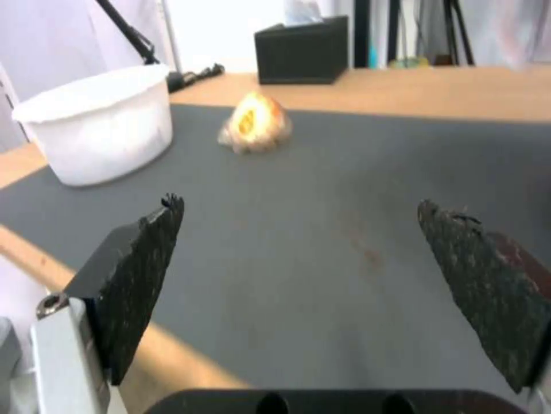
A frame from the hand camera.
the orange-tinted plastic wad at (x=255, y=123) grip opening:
7.7 cm
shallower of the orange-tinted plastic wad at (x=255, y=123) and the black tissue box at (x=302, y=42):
the orange-tinted plastic wad
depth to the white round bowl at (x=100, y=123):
38.4 cm
